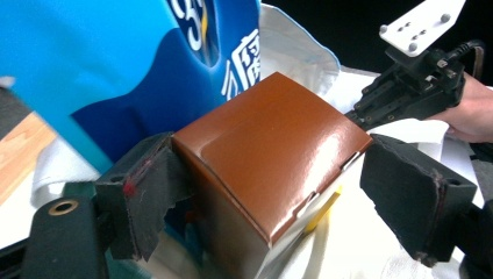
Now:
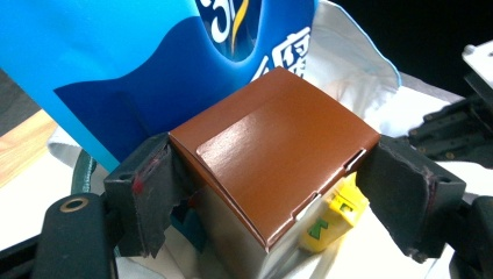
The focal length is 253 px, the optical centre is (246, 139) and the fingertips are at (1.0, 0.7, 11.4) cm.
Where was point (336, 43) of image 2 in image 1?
[277, 41]
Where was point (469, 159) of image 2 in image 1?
[406, 116]
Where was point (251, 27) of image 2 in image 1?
[212, 34]
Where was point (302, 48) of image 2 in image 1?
[255, 48]
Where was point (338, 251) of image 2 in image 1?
[330, 225]
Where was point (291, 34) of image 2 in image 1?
[244, 37]
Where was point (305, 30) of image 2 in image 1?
[254, 32]
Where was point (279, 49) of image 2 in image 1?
[237, 52]
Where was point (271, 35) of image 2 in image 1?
[228, 40]
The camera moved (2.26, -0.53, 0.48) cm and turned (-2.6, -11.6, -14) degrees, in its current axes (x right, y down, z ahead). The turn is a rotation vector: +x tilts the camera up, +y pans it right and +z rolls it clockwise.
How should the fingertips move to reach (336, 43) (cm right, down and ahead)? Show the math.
Same point in image 1: (277, 41)
Lens distortion: small
With the camera's turn undone = (277, 41) rotated by (2.6, 11.6, 14) degrees = (358, 39)
Shift in x = 358 - 336 = 22 px
Pixels from centre = 358 - 246 = 112 px
Depth = (focal length × move right - pixels from centre × move ahead) / shift = (253 × 2.26 - 112 × 0.48) / 22 = (571.78 - 53.76) / 22 = 518.02 / 22 = 23.5 cm
Right of the camera = (x - centre x) × depth / focal length = (336 - 246) × 23.5 / 253 = 8.4 cm
Down from the camera = (y - centre y) × depth / focal length = (43 - 139) × 23.5 / 253 = -8.9 cm
Offset = (right, down, depth) - fingertips = (8.4, -8.9, 23.5) - (1.0, 0.7, 11.4) = (7.4, -9.6, 12.1) cm
Between the fingers? no
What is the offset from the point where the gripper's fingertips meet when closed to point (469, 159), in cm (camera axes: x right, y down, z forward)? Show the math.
Same point in image 1: (406, 116)
Lens distortion: small
With the camera's turn undone = (406, 116) rotated by (2.6, 11.6, 14) degrees = (492, 153)
Shift in x = 492 - 469 = 23 px
Pixels from centre = 492 - 246 = 246 px
Depth = (focal length × move right - pixels from centre × move ahead) / shift = (253 × 2.26 - 246 × 0.48) / 23 = (571.78 - 118.08) / 23 = 453.7 / 23 = 19.7 cm
Right of the camera = (x - centre x) × depth / focal length = (469 - 246) × 19.7 / 253 = 17.4 cm
Down from the camera = (y - centre y) × depth / focal length = (159 - 139) × 19.7 / 253 = 1.6 cm
Offset = (right, down, depth) - fingertips = (17.4, 1.6, 19.7) - (1.0, 0.7, 11.4) = (16.4, 0.9, 8.3) cm
Between the fingers? no
